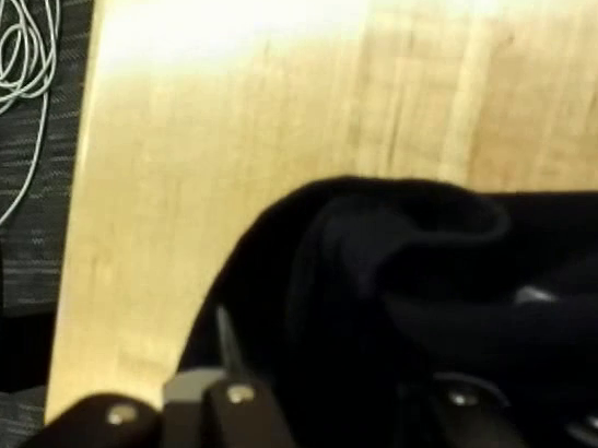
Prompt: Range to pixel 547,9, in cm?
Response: About 15.5 centimetres.

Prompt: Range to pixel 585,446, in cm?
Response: About 12.7 centimetres.

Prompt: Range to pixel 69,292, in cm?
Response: About 20.5 centimetres.

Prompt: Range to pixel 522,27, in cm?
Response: About 15.7 centimetres.

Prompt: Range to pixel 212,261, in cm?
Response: About 18.5 centimetres.

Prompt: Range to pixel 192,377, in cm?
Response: About 13.4 centimetres.

